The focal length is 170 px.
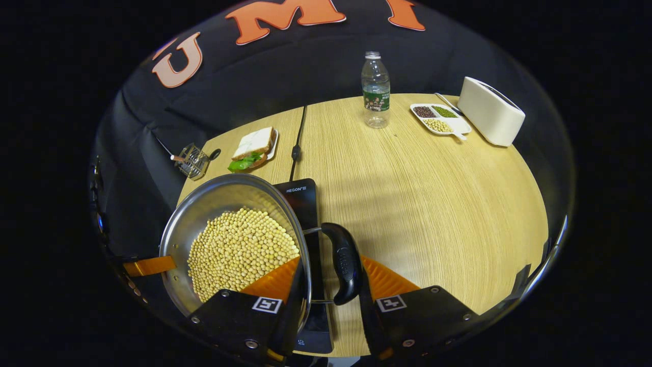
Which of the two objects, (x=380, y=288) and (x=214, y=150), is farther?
(x=214, y=150)

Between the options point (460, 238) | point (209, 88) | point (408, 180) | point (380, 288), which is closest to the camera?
point (380, 288)

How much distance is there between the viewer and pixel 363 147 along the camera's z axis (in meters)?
0.269

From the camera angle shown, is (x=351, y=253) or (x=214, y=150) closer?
(x=351, y=253)

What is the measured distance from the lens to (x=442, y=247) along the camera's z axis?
0.153 metres

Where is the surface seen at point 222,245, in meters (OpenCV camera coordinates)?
(-0.149, 0.094, 0.184)

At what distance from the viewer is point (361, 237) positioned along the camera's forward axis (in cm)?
19.0

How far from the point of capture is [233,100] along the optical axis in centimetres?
42.7

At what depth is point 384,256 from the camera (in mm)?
169

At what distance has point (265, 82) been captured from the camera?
0.395m

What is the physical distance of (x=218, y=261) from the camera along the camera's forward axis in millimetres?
168

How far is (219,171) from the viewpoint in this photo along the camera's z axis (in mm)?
325

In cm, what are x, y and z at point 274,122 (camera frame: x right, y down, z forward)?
(-13.6, -19.3, 38.1)

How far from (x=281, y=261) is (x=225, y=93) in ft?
1.948

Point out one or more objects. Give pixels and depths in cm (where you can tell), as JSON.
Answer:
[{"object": "round wooden table", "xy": [433, 194], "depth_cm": 19.5}, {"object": "pot", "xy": [203, 209], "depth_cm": 20.2}, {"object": "white toaster", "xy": [488, 116]}, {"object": "water bottle", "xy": [375, 92]}, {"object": "plate", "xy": [272, 149], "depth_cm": 31.5}, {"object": "cooktop", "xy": [300, 197]}]

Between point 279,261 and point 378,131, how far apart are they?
294 millimetres

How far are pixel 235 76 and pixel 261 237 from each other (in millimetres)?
545

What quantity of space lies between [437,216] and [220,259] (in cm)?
29.9
